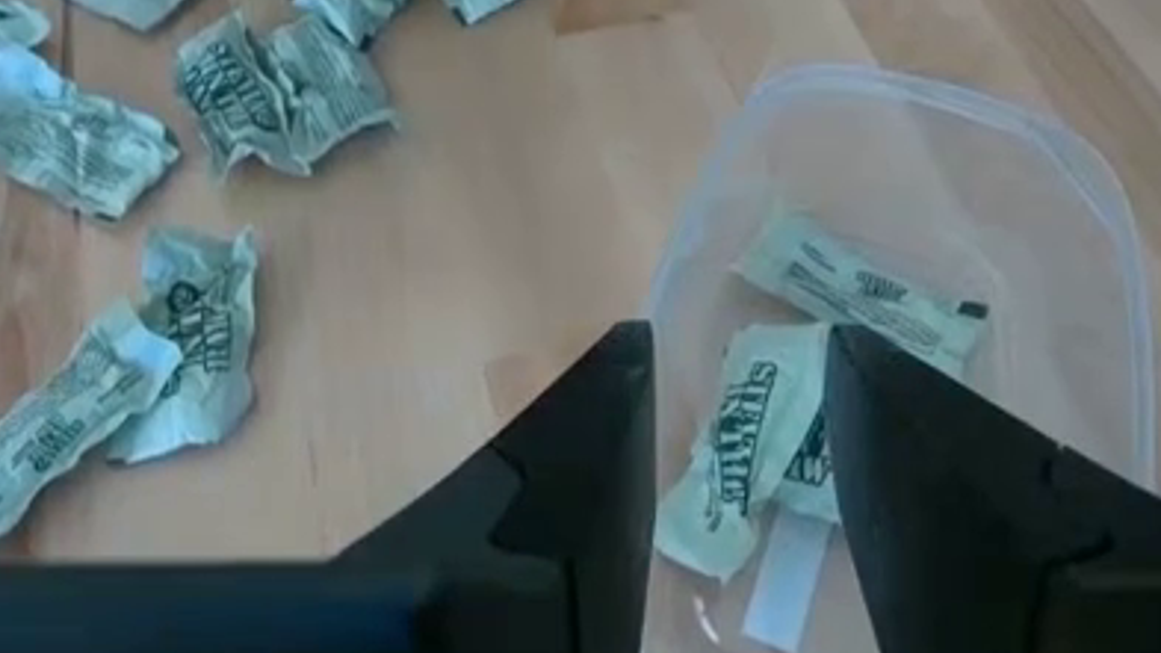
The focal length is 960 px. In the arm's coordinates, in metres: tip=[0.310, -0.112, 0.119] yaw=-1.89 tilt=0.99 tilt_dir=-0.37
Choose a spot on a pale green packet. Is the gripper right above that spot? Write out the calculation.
Pale green packet: at (751, 438)
Going straight down, the gripper lands at: (670, 612)
Error right in the picture ~ 0.016 m
Error up in the picture ~ 0.028 m
Picture right, in the arm's axes = (cos(yaw), sin(yaw)) = (cos(-1.89), sin(-1.89)) = (-0.314, -0.949)
Picture up, in the arm's axes = (-sin(yaw), cos(yaw)) = (0.949, -0.314)
Move = error right * picture right + error up * picture up = 0.016 * (-0.314, -0.949) + 0.028 * (0.949, -0.314) = (0.022, -0.024) m
Target = tip + move = (0.310, -0.112) + (0.022, -0.024) = (0.332, -0.136) m
Distance to move = sqrt(0.022**2 + (-0.024)**2) = 0.033 m
Lined up (within 0.02 m)? 0.033 >= 0.02, so no
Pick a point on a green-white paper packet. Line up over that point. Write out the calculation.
Green-white paper packet: at (4, 465)
Going straight down, the gripper lands at: (670, 612)
Error right in the picture ~ -0.141 m
Error up in the picture ~ 0.024 m
Picture right, in the arm's axes = (cos(yaw), sin(yaw)) = (cos(-1.89), sin(-1.89)) = (-0.314, -0.949)
Picture up, in the arm's axes = (-sin(yaw), cos(yaw)) = (0.949, -0.314)
Move = error right * picture right + error up * picture up = -0.141 * (-0.314, -0.949) + 0.024 * (0.949, -0.314) = (0.067, 0.126) m
Target = tip + move = (0.310, -0.112) + (0.067, 0.126) = (0.377, 0.014) m
Distance to move = sqrt(0.067**2 + 0.126**2) = 0.143 m
Lined up before moving (within 0.02 m)? 0.143 >= 0.02, so no
